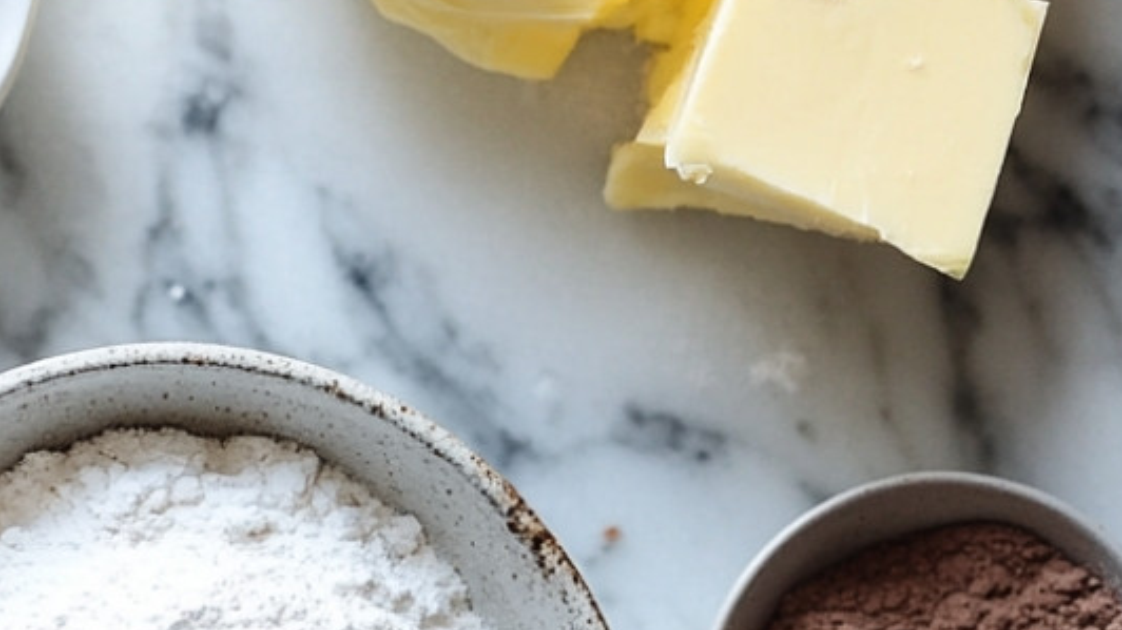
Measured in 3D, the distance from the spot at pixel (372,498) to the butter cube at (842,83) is 7.4 centimetres.
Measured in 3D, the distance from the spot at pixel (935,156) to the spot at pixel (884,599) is 5.3 centimetres.
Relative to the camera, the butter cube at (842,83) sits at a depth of 41.4 centimetres.
